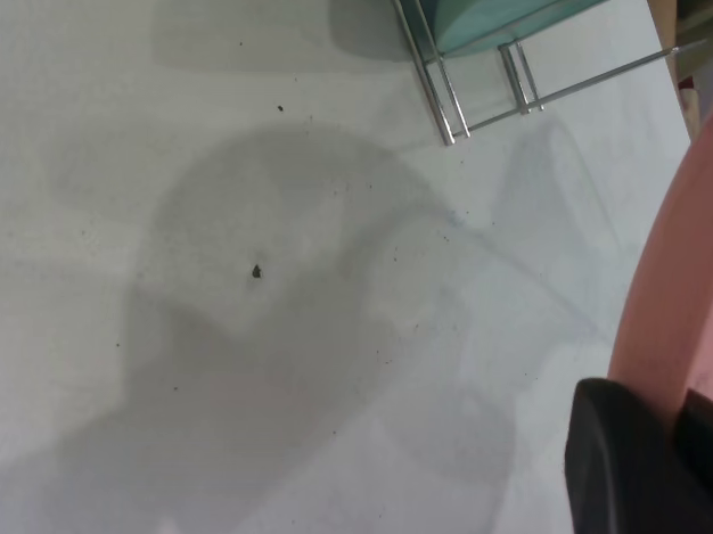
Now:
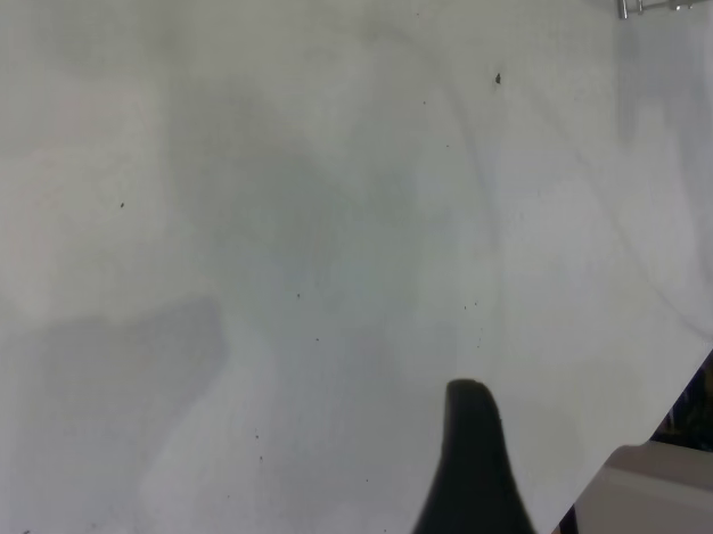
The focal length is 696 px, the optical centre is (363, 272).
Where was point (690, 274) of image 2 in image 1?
hidden
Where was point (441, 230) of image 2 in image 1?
[181, 494]
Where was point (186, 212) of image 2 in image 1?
out of view
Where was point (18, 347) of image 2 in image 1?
out of view
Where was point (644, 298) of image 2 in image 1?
[557, 455]
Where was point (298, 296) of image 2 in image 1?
out of view
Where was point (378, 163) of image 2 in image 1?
[30, 442]
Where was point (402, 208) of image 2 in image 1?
[94, 491]
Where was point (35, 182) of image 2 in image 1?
out of view
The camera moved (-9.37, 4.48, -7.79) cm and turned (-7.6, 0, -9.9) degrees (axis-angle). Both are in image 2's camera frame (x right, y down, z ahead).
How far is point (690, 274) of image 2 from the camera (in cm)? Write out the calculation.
In image 1: hidden, so can't triangulate
Estimated depth ≈ 51.3 cm
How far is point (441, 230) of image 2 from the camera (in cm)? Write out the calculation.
In image 1: (181, 494)
Lens distortion: small
With the camera's turn undone = (181, 494) rotated by (7.6, 0, 9.9) degrees = (160, 363)
Parallax in x = 160 − 441 = -281 px
Pixels from centre = 160 − 363 = -203 px
Depth = (focal length × move right − pixels from centre × move ahead) ÷ parallax = (696 × (-9.37) − (-203) × (-7.79)) ÷ (-281) = (-6521.52 − 1581.37) ÷ (-281) = -8102.89 ÷ (-281) = 28.8 cm
